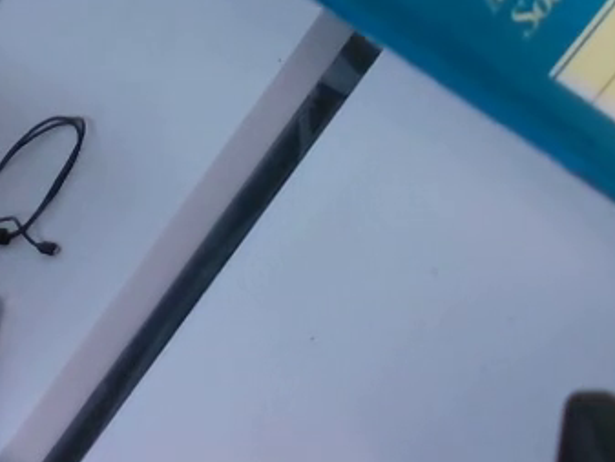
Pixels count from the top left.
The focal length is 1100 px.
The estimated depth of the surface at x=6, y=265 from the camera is 0.87 m.
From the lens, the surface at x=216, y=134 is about 0.77 m away.
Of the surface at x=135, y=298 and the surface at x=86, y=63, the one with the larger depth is the surface at x=86, y=63.
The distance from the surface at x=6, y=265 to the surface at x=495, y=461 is 0.49 m.
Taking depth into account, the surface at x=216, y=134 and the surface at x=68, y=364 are 0.19 m apart.
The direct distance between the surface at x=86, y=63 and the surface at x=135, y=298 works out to 0.29 m.
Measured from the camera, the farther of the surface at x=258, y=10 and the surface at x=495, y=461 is the surface at x=258, y=10.
